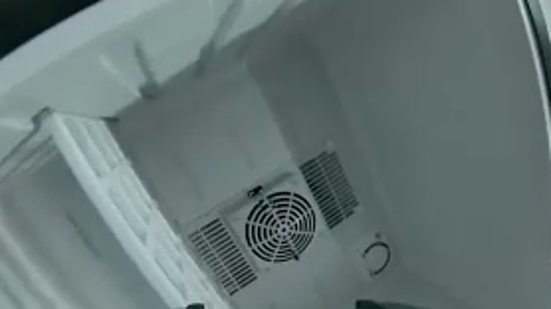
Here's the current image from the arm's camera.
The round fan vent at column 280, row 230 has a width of 8.3 cm.
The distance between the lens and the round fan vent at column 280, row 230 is 32.6 cm.
